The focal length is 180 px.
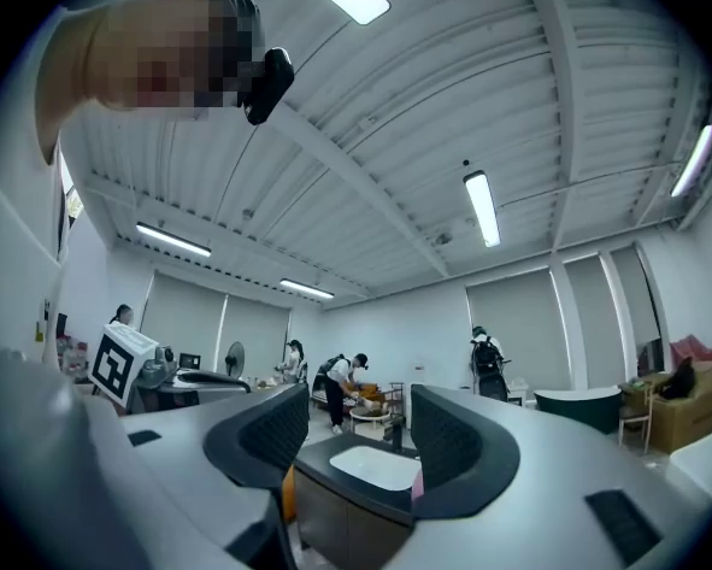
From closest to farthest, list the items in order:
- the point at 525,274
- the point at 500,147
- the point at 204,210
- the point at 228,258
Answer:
the point at 500,147
the point at 204,210
the point at 525,274
the point at 228,258

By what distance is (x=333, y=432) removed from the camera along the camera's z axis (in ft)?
8.231

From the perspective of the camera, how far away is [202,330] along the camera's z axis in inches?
129.84

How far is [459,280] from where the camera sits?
10.574 feet

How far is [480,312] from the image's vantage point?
2838 millimetres

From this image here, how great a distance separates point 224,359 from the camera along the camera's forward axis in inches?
135.88

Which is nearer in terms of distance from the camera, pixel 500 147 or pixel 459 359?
pixel 500 147

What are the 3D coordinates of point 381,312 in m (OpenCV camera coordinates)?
(0.588, 0.647, 4.166)

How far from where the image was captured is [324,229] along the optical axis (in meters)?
2.404

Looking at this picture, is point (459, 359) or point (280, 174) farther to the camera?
point (459, 359)

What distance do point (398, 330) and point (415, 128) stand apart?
3.441 m

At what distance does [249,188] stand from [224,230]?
0.941 metres

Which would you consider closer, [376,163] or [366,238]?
[376,163]

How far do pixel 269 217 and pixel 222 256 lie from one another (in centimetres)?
166.9

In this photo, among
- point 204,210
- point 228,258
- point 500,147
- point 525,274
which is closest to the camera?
point 500,147

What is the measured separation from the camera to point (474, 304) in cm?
295.8

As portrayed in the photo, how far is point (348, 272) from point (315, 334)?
2.513 m

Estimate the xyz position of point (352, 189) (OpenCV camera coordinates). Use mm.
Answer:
(-45, -998, 1794)

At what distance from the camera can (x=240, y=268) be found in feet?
11.365

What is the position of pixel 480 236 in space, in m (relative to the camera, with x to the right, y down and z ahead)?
(1.826, -0.735, 2.324)

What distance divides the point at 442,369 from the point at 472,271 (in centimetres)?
184.6

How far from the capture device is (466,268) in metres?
2.943

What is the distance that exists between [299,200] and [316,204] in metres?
0.195
